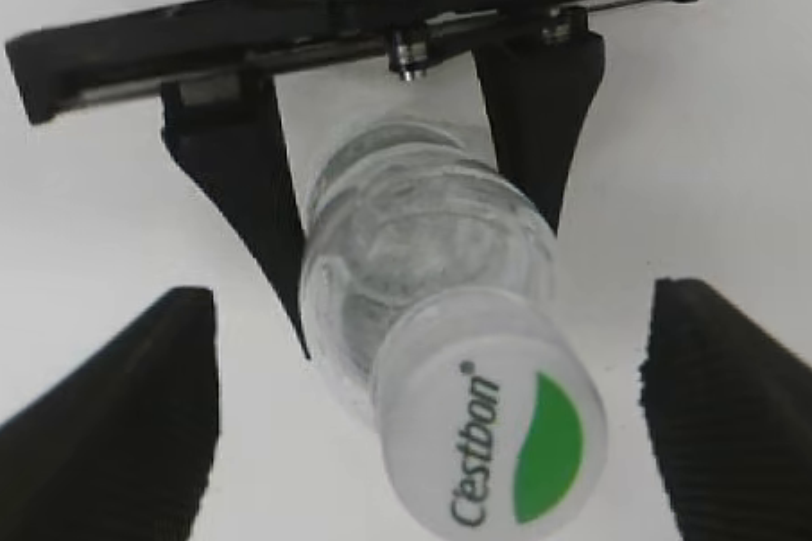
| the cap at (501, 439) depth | 0.12 m. |
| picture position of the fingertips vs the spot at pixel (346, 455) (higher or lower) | Higher. |
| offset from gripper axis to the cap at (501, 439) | Right 0.01 m, down 0.01 m. |
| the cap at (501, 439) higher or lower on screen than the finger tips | Lower. |
